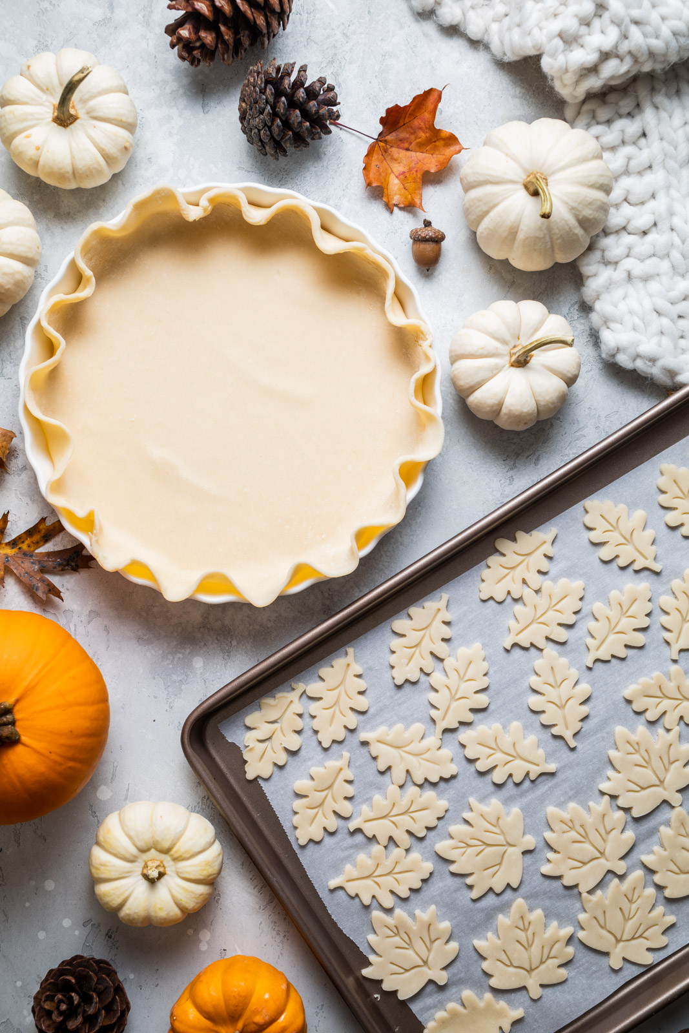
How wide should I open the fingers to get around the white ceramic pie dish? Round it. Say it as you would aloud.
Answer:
Twenty-seven centimetres.
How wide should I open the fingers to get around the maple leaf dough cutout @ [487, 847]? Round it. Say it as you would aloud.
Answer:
Seven centimetres.
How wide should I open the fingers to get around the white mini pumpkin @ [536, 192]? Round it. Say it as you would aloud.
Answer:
Ten centimetres.
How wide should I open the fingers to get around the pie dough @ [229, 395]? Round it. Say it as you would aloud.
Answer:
Twenty-seven centimetres.
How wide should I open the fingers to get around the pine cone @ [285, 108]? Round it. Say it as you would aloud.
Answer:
Six centimetres.
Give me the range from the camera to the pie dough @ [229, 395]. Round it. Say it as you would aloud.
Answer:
Sixty-eight centimetres.
